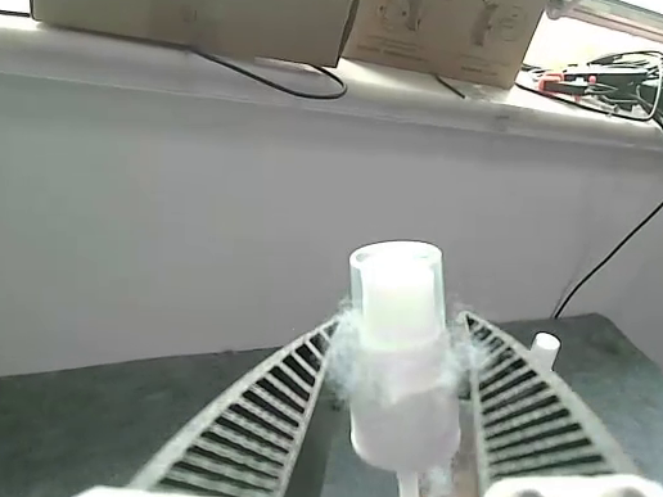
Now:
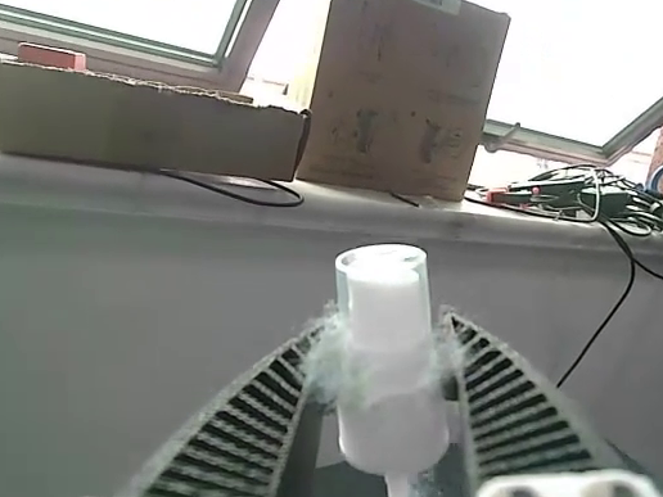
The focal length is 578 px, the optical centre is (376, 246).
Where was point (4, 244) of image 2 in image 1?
[51, 118]
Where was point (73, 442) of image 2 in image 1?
[124, 302]
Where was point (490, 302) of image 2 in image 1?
[526, 197]
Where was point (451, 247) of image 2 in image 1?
[495, 140]
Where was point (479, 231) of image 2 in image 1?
[526, 125]
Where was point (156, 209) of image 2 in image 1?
[197, 91]
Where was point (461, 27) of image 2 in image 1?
out of view
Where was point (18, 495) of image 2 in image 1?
[76, 343]
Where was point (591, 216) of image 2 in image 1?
[648, 113]
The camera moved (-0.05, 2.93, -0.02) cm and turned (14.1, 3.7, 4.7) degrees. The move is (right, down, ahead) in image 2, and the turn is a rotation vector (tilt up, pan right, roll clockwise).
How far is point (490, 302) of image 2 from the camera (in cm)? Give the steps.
In image 1: (526, 197)
Lens distortion: small
Corrected for the turn = (526, 197) rotated by (-14.1, -3.7, -4.7) degrees = (489, 329)
Disparity in y = 329 − 302 = 27 px
Pixels from centre = 329 − 246 = 83 px
Depth = (focal length × move down − pixels from centre × move ahead) / disparity = (578 × 2.93 − 83 × (-0.02)) / 27 = (1693.54 − (-1.66)) / 27 = 1695.2 / 27 = 62.8 cm
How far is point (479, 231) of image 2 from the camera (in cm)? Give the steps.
In image 1: (526, 125)
Lens distortion: small
Corrected for the turn = (526, 125) rotated by (-14.1, -3.7, -4.7) degrees = (479, 260)
Disparity in y = 260 − 231 = 29 px
Pixels from centre = 260 − 246 = 14 px
Depth = (focal length × move down − pixels from centre × move ahead) / disparity = (578 × 2.93 − 14 × (-0.02)) / 29 = (1693.54 − (-0.28)) / 29 = 1693.82 / 29 = 58.4 cm
